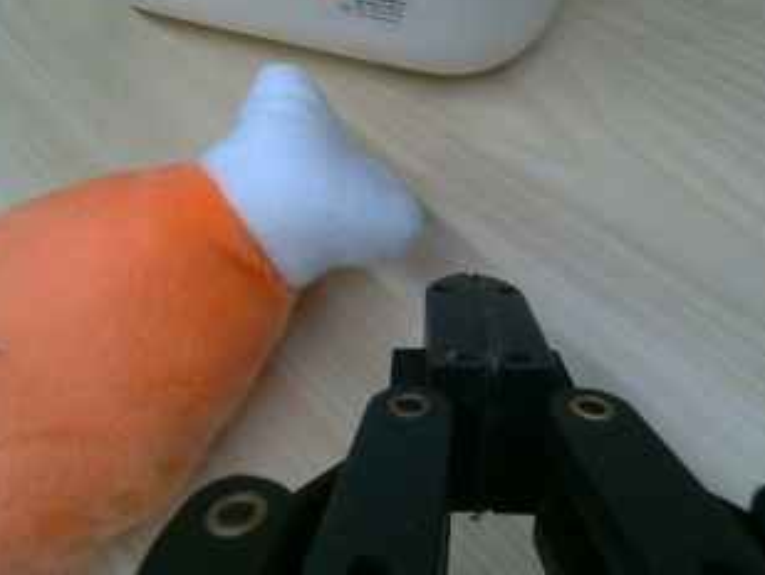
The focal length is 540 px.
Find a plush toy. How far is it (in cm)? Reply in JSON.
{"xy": [90, 316], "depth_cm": 10.1}
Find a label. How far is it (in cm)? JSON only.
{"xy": [347, 6], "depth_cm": 14.6}
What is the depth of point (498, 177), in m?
0.159
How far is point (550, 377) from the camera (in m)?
0.076
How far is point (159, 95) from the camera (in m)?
0.180
